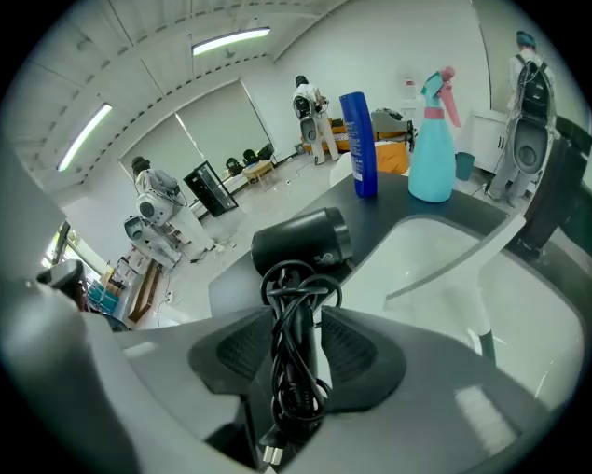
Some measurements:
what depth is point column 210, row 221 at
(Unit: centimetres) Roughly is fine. About 306 cm.
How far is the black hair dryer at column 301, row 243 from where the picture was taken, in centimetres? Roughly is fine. Around 15 cm.
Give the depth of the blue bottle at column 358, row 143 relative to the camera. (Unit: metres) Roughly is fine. I'd say 0.18 m.
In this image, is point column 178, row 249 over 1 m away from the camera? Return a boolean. True
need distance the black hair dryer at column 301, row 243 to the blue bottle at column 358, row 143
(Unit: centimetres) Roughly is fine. Best guess: 18 cm.
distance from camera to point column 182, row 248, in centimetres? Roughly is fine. It's about 274 cm away.
